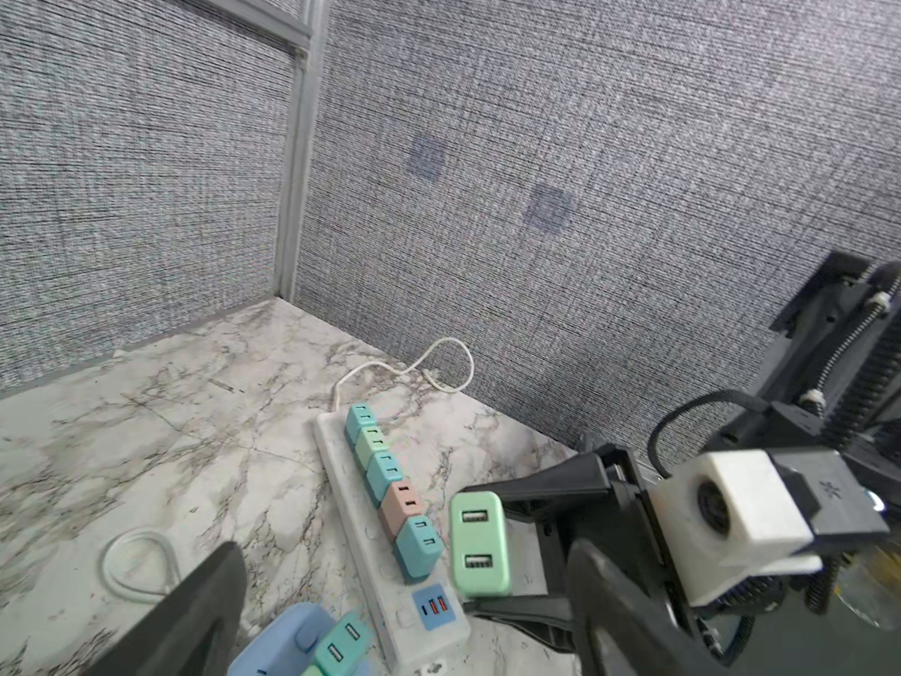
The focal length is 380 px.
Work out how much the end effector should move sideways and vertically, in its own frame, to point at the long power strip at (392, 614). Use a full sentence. The in-plane displacement from the gripper axis to the long power strip at (392, 614) amounts to 0.2 inches to the left and 10.5 inches down.
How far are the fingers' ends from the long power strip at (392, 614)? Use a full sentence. The long power strip at (392, 614) is located 11.8 inches from the end effector's fingertips.
